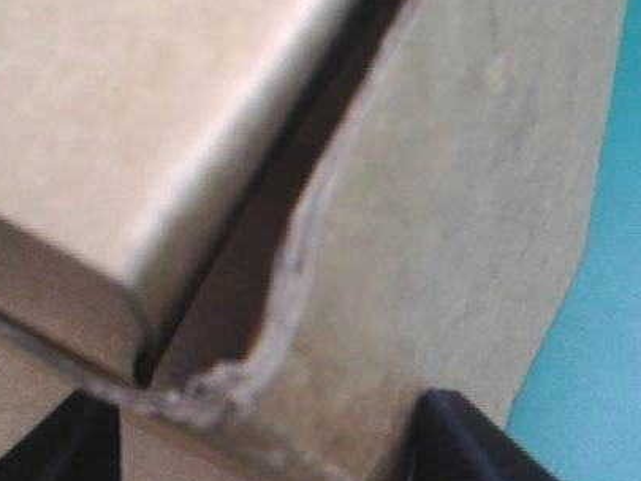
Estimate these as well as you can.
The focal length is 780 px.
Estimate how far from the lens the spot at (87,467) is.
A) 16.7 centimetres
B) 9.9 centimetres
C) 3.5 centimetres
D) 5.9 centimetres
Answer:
B)
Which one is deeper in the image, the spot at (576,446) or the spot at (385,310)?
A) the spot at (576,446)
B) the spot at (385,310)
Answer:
A)
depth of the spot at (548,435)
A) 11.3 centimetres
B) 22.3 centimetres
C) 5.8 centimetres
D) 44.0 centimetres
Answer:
B)
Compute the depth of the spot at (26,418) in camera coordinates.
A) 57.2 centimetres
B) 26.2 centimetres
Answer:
B)
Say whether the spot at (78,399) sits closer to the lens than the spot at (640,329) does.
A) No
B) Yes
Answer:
B)
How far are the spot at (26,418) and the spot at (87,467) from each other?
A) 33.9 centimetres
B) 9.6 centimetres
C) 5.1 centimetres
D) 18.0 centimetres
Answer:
D)
